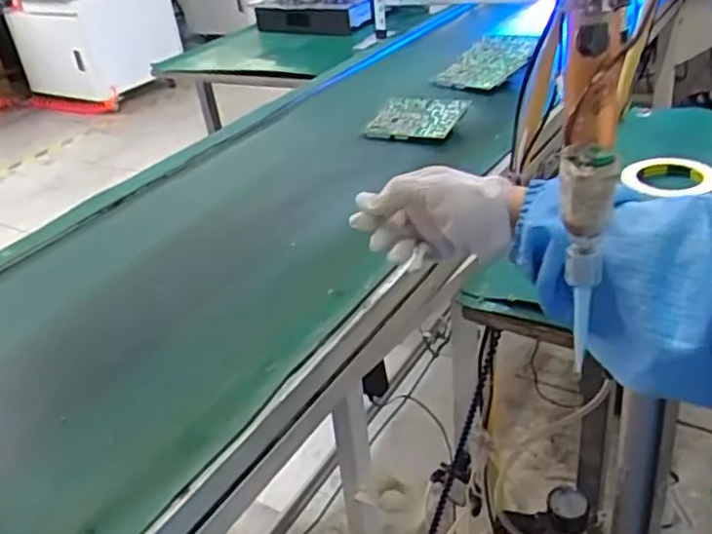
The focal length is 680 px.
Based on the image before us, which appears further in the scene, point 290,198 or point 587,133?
point 290,198

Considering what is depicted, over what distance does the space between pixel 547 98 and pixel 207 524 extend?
553mm

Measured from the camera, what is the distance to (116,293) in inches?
27.33

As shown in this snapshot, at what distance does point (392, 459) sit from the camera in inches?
53.51

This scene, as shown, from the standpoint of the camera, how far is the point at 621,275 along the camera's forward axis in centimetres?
46.5

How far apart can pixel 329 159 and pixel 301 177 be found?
76mm

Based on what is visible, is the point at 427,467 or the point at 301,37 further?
the point at 301,37

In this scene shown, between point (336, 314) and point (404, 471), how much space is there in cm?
84.4

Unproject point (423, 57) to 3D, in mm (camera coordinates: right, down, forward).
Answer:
(144, -445, 1445)

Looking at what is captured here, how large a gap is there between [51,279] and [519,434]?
1128 mm

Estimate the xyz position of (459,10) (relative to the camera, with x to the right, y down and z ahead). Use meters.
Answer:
(0.236, -0.583, 1.542)

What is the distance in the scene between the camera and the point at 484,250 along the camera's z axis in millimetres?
555

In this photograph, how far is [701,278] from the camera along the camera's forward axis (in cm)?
46.0

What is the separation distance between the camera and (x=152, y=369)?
579 millimetres

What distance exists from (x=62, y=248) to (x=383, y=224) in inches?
16.64

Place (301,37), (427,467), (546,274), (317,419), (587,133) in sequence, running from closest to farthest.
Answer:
(587,133), (546,274), (317,419), (427,467), (301,37)

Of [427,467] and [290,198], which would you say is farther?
[427,467]

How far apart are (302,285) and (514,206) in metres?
0.231

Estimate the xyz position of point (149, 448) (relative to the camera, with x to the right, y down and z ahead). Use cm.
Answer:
(-15.0, 13.2, 49.4)

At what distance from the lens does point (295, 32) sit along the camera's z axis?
5.871 ft

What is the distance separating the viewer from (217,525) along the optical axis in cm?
49.1

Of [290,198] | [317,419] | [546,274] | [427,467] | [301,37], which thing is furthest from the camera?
[301,37]

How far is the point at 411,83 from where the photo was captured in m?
1.390
